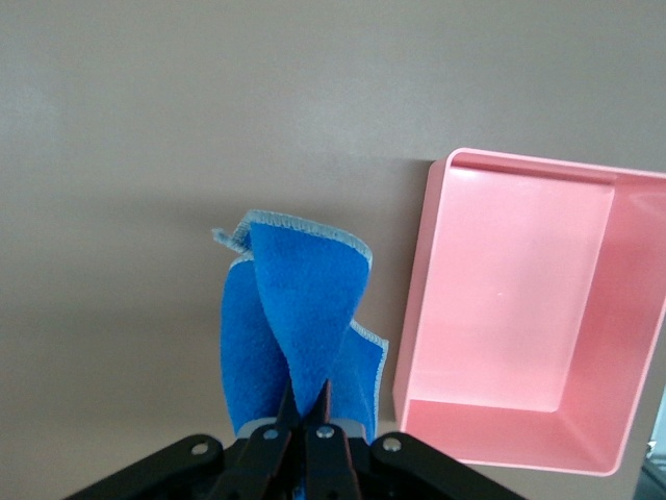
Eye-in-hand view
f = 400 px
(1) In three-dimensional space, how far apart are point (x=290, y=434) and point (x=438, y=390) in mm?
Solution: approx. 449 mm
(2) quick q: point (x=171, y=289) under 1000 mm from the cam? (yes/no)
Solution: yes
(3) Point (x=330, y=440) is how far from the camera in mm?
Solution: approx. 113 mm
